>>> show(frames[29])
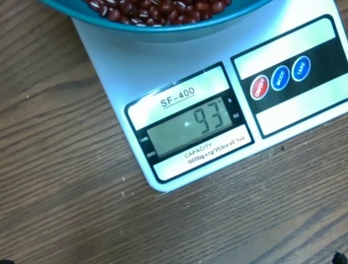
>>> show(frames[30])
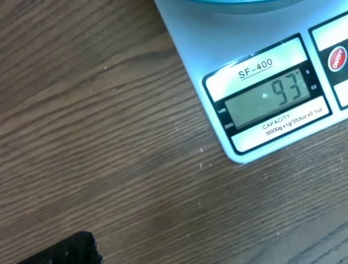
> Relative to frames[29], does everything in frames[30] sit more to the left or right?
right
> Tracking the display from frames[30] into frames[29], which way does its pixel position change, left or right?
left
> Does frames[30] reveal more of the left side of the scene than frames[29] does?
yes
